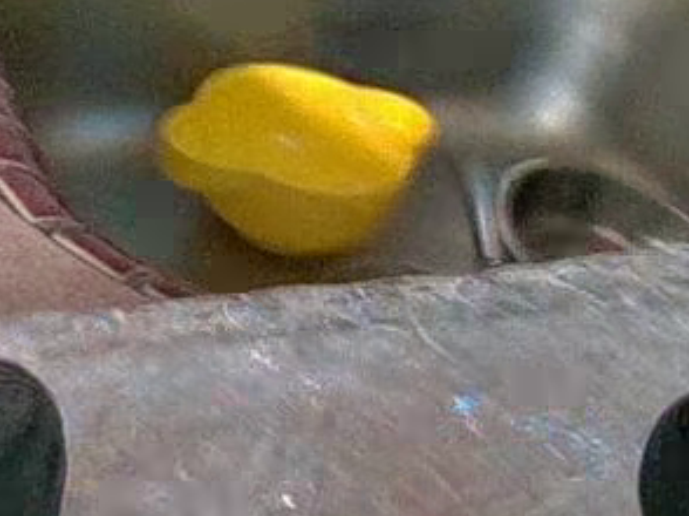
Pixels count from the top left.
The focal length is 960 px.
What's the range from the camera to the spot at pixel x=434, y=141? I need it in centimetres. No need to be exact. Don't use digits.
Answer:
Fifty-two centimetres
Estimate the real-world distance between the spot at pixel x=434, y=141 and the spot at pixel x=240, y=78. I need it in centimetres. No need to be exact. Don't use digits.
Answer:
Twelve centimetres
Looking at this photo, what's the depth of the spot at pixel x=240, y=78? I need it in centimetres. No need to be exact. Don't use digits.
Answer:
Forty-six centimetres
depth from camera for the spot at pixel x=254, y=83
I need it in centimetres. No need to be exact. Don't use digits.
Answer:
Forty-six centimetres
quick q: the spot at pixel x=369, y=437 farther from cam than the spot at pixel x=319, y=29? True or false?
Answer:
False
